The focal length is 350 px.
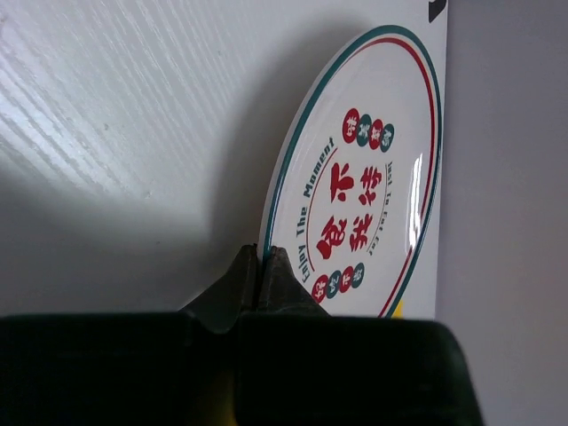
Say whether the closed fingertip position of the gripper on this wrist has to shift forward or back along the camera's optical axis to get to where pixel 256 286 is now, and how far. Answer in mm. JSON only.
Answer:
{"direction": "back", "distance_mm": 47}

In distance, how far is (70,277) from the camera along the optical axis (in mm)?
101

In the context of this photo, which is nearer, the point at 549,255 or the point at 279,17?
the point at 279,17

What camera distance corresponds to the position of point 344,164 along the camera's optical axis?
0.19 m

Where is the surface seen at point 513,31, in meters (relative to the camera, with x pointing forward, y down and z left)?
(0.253, -0.136, -0.174)

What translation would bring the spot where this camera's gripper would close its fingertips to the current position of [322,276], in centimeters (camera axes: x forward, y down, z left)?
(5.6, 1.9, -3.2)

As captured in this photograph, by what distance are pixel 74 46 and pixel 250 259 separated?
80 millimetres

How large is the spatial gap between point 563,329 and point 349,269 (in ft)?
1.34

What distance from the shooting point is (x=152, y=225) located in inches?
4.59

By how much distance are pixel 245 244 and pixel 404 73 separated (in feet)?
0.45

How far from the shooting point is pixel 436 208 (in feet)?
1.34

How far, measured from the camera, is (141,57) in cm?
9.9

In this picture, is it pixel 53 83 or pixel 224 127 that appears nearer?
pixel 53 83

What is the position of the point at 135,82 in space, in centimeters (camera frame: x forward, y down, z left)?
(10.0, -3.9, 4.1)

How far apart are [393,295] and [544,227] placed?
199 mm

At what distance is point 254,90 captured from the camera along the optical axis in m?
0.14

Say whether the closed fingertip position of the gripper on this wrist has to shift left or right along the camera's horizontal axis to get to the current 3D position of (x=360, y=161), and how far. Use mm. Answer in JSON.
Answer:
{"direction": "right", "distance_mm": 54}

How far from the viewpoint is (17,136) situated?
82mm

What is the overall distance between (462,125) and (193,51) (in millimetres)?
300

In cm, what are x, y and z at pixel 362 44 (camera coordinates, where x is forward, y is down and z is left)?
(15.9, -7.9, -3.9)

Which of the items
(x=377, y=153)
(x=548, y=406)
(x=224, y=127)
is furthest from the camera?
(x=548, y=406)

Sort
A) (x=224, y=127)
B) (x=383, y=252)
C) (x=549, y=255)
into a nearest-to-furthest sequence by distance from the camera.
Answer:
(x=224, y=127) < (x=383, y=252) < (x=549, y=255)

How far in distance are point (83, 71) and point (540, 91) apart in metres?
0.32

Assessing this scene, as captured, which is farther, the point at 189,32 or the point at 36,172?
the point at 189,32

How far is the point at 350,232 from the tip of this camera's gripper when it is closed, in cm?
8.6

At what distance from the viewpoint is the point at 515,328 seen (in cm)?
50.8

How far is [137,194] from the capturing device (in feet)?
0.36
